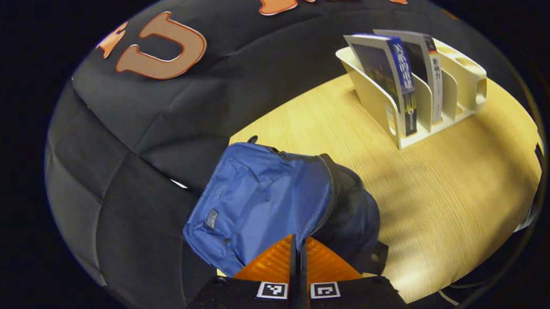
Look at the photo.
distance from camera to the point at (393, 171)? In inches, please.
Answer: Depth: 10.5 in.
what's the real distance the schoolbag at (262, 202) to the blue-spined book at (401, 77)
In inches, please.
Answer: I'd say 13.8 in.
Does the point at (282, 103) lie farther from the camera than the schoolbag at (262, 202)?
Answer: Yes
